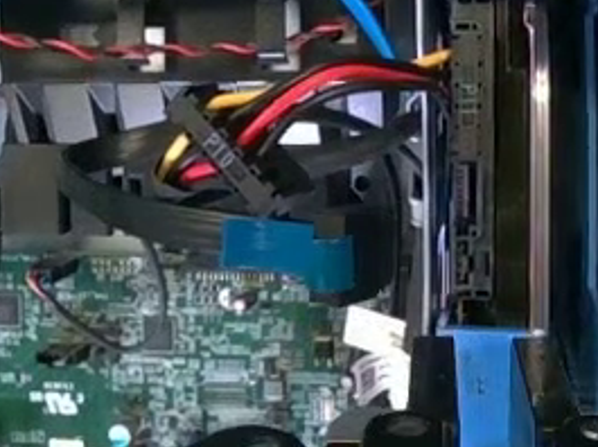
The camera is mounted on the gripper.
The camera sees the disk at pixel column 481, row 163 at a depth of 173 millimetres.
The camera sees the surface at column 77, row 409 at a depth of 352 millimetres.
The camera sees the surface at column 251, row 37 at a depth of 227 millimetres.
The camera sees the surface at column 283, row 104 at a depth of 141 millimetres.
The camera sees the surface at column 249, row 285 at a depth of 329 millimetres.
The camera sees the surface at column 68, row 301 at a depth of 346 millimetres.
